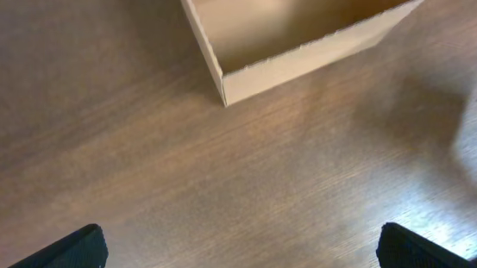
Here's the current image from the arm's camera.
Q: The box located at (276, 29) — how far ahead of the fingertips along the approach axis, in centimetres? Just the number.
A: 28.7
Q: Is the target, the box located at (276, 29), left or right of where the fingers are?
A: right
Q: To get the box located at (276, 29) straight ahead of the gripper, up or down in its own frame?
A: up
